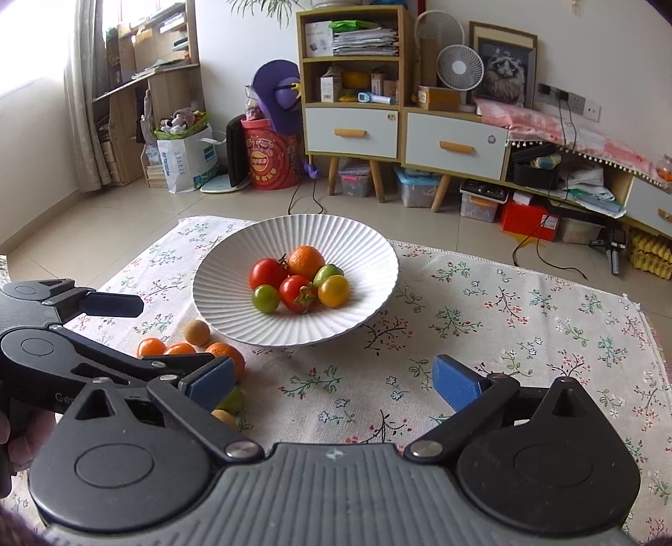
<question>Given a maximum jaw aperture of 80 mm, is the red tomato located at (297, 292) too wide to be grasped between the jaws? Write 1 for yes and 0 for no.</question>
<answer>0</answer>
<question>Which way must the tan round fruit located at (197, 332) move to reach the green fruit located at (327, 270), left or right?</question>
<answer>Right.</answer>
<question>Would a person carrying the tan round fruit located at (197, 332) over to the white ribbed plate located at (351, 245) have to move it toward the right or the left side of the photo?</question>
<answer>Right.</answer>
